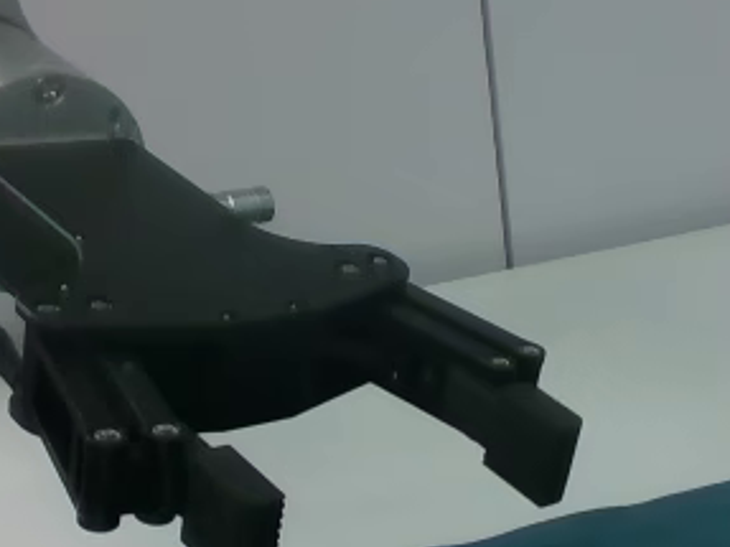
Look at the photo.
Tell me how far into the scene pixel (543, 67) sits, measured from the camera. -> approximately 83.6 cm
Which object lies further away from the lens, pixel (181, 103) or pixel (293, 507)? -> pixel (181, 103)
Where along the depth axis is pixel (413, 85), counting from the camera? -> approximately 82.8 cm
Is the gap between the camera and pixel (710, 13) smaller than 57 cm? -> no
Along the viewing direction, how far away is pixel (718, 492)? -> approximately 57.8 cm
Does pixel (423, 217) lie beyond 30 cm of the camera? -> yes
